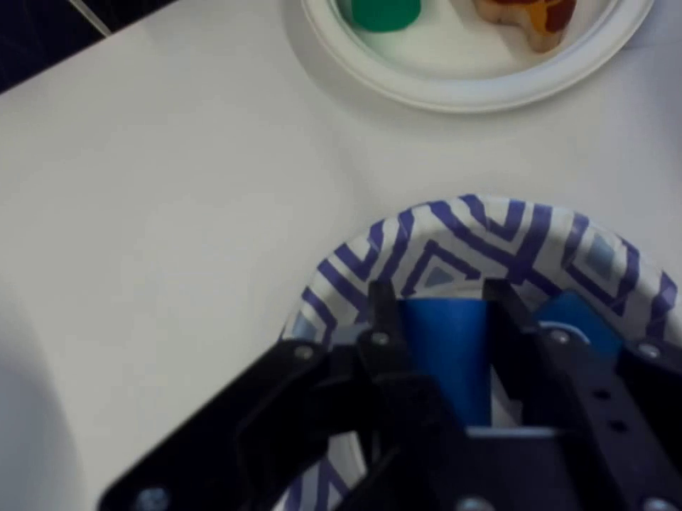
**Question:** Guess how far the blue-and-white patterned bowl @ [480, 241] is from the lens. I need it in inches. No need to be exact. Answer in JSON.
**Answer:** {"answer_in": 7}

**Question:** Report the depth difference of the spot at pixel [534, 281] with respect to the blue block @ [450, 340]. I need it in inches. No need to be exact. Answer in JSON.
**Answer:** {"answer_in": 2}

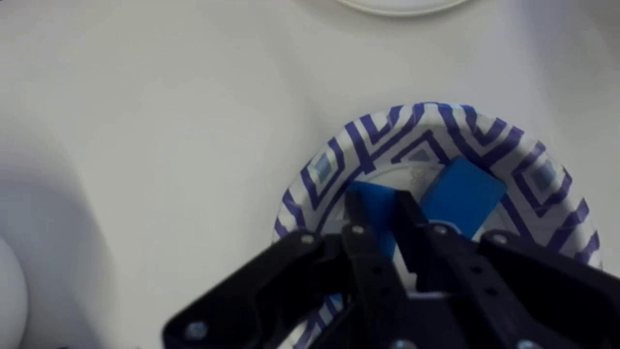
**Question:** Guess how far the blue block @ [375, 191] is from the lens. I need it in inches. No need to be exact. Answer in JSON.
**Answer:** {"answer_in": 7}

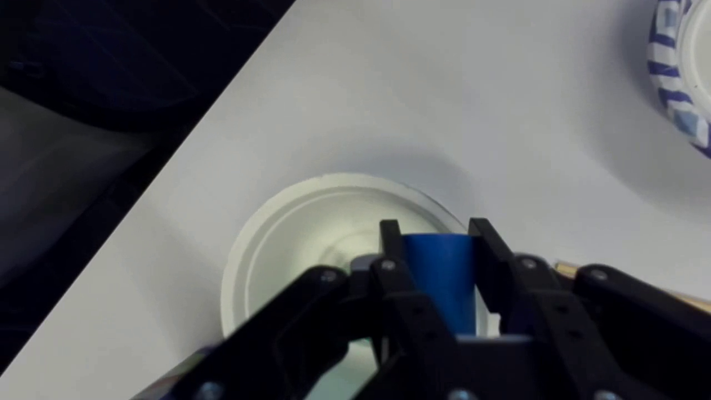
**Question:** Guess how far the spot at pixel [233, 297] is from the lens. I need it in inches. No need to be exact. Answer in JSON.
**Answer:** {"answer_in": 9}

